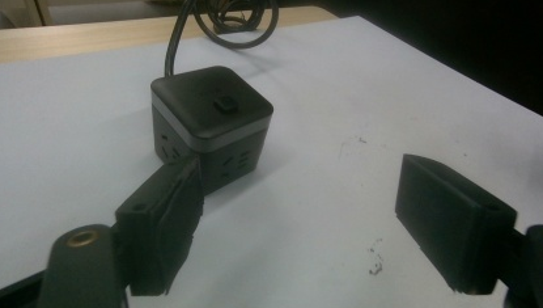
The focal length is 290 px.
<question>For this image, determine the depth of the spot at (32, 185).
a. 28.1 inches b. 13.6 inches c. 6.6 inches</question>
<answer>c.</answer>
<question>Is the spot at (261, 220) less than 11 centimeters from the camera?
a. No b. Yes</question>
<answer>a.</answer>
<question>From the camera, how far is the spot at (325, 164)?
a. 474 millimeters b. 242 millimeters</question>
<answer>b.</answer>
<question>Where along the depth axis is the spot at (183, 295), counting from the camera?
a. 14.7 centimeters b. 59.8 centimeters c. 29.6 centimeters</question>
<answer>a.</answer>
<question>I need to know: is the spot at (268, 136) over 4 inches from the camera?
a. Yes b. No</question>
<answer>a.</answer>
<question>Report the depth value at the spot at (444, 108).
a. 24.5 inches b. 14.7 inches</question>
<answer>b.</answer>
